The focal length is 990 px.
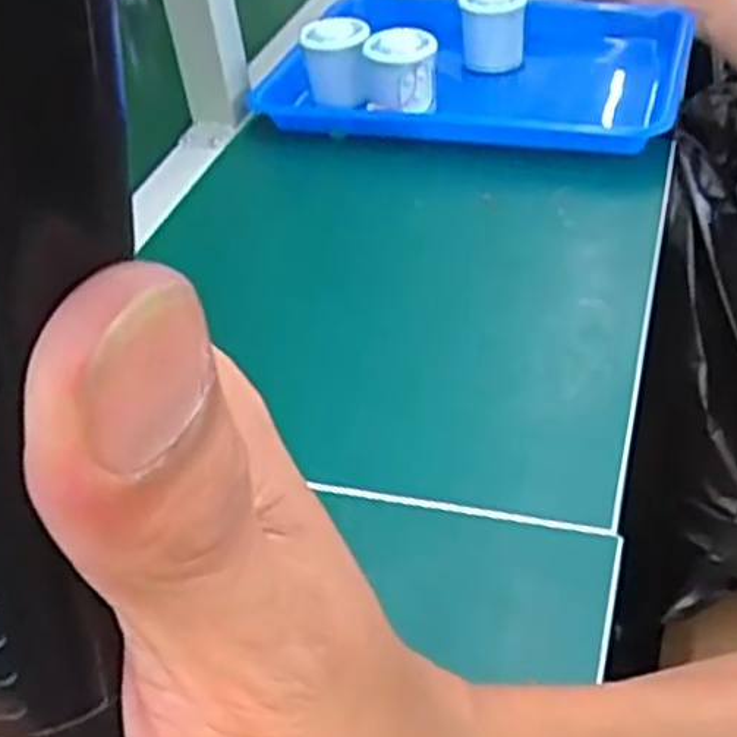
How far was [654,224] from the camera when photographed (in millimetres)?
670

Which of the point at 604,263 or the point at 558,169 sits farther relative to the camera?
the point at 558,169

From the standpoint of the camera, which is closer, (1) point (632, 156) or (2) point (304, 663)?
(2) point (304, 663)

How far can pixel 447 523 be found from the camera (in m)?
0.48

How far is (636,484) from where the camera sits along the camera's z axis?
0.81m

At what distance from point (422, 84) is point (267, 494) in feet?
2.19

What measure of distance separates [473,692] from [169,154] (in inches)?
27.66

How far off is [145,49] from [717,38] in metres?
0.49

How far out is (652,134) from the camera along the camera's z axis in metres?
0.71

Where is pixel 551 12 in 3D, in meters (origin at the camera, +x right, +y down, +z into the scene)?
(0.166, -0.323, 0.900)

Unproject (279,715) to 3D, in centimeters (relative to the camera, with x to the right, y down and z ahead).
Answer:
(-1.2, 4.6, 13.0)

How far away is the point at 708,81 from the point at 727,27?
76 mm

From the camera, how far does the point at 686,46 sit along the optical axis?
0.87m

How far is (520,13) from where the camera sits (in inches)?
33.10

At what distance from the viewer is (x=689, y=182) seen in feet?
2.45

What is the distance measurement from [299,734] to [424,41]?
27.47 inches

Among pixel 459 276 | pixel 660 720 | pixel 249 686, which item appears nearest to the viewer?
pixel 249 686

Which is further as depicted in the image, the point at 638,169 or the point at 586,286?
the point at 638,169

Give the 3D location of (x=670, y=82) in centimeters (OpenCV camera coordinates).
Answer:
(27.5, -26.0, 89.7)

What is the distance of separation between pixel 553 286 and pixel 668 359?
0.21 meters

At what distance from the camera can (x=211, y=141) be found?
812 mm

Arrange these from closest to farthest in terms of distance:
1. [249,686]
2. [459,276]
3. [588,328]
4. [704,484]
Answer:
[249,686] < [588,328] < [459,276] < [704,484]

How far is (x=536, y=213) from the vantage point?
68.6 centimetres
